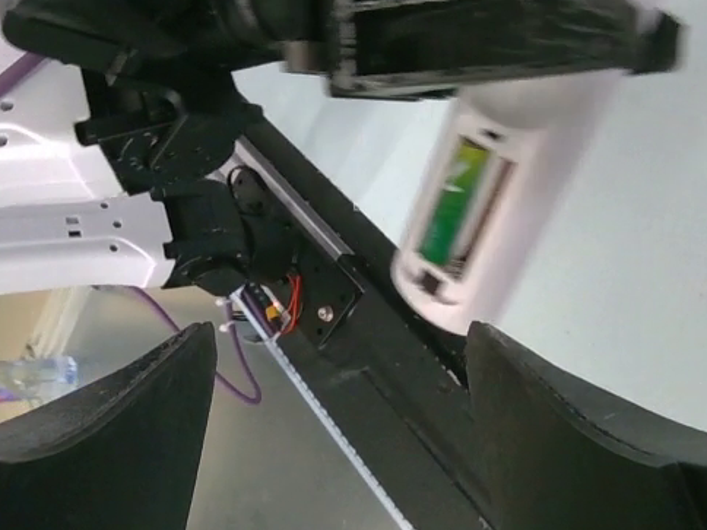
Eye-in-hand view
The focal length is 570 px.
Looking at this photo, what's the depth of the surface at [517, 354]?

11.7 centimeters.

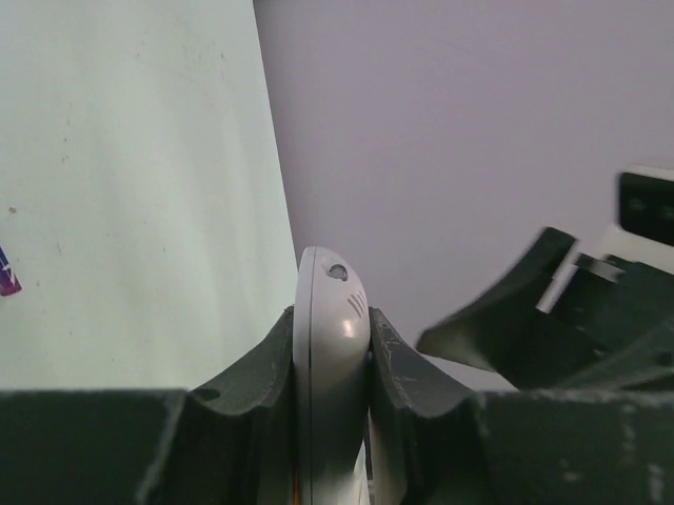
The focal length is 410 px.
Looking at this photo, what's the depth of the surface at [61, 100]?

29.2 centimeters.

